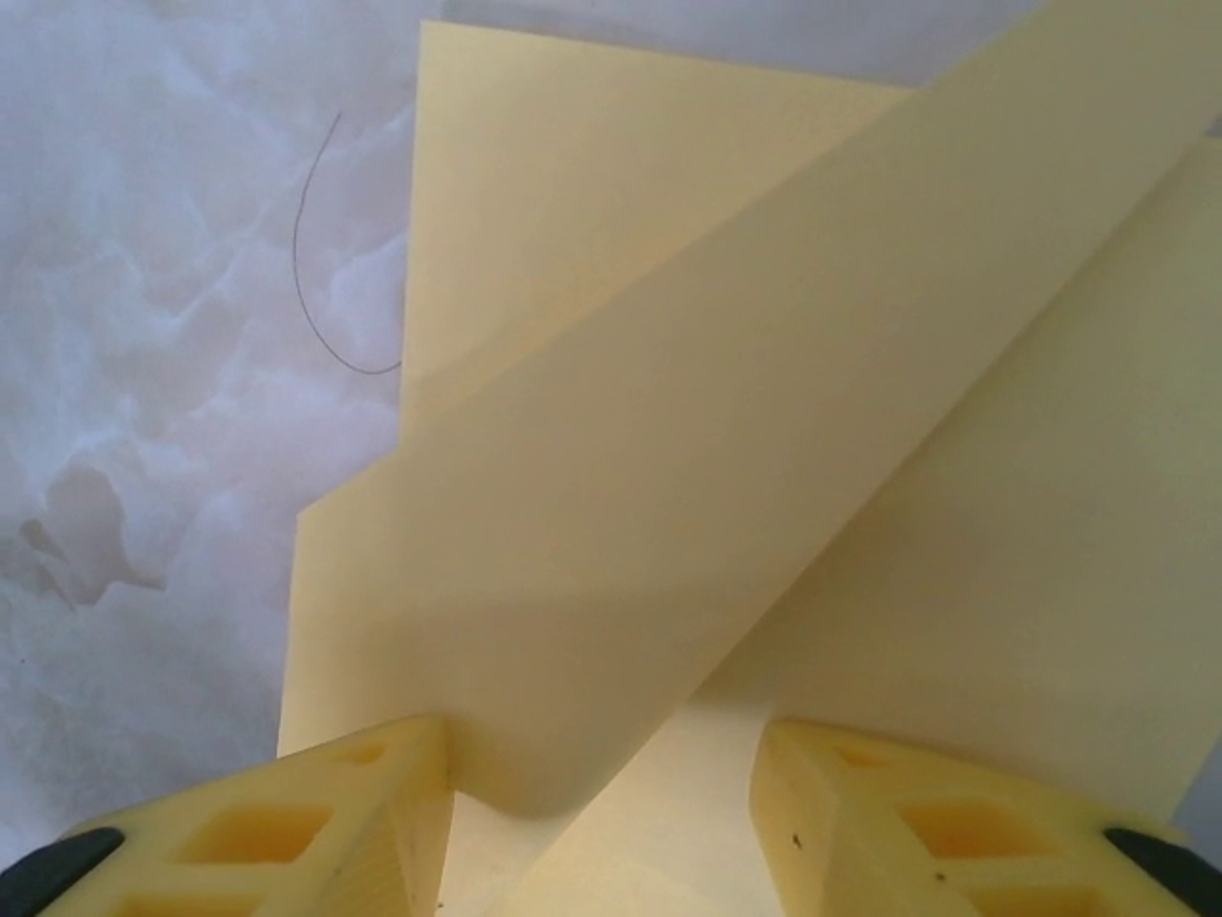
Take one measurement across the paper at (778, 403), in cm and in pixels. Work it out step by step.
Real span ≈ 3.6 cm
Edges: (618, 256), (873, 490)
Span in pixels = √((873 - 618)² + (490 - 256)²) = 346 px
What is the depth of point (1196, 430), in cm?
6.4
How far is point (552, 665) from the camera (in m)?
0.092
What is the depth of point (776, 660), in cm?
8.6
